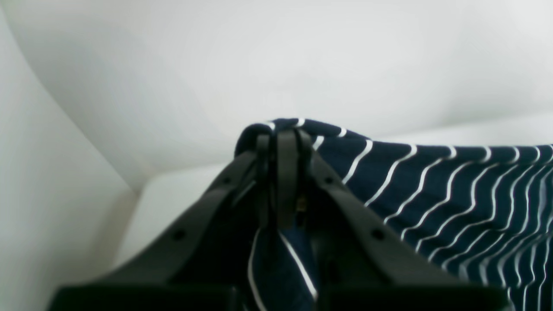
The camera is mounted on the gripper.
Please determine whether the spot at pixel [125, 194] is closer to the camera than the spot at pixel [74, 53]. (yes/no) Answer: No.
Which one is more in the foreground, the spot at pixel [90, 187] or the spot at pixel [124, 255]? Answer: The spot at pixel [124, 255].
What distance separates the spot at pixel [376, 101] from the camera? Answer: 57.9 cm.
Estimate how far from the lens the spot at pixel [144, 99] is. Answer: 54.8 cm.
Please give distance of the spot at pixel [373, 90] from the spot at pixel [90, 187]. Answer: 74.6 cm.
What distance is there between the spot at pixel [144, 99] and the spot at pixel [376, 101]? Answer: 55.5 cm.
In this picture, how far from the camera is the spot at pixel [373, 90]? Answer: 56.2 cm.
